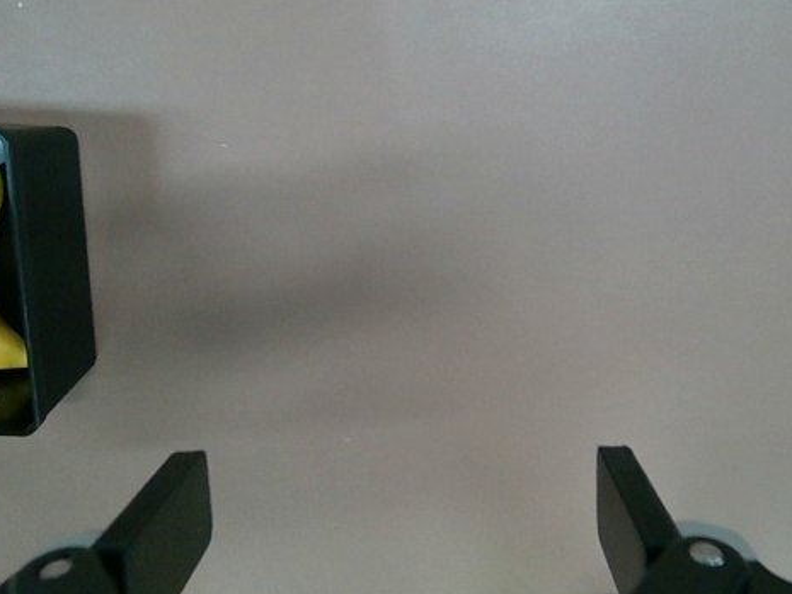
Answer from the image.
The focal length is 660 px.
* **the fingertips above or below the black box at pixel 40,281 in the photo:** Below.
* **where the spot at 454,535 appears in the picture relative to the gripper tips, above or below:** Below.
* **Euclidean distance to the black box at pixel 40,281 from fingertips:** 17.7 in.
